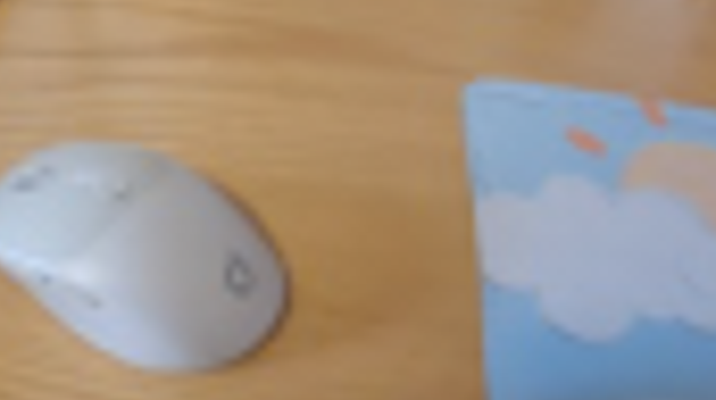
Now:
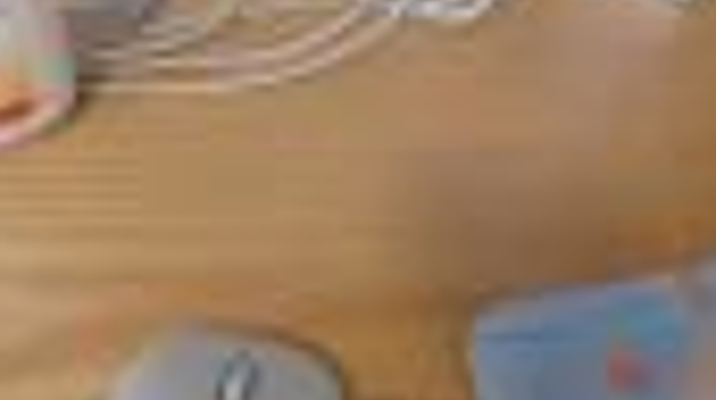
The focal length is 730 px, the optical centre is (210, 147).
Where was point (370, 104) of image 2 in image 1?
out of view
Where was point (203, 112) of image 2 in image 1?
out of view
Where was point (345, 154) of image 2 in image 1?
out of view
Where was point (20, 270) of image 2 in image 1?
[171, 10]
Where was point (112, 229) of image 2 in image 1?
out of view
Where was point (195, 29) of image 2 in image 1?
out of view
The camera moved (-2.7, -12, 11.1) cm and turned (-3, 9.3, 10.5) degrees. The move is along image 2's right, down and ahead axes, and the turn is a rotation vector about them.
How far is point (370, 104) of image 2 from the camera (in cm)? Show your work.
In image 1: out of view, so can't triangulate
Depth ≈ 29.0 cm
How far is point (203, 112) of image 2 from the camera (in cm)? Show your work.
In image 1: out of view, so can't triangulate
Depth ≈ 28.8 cm
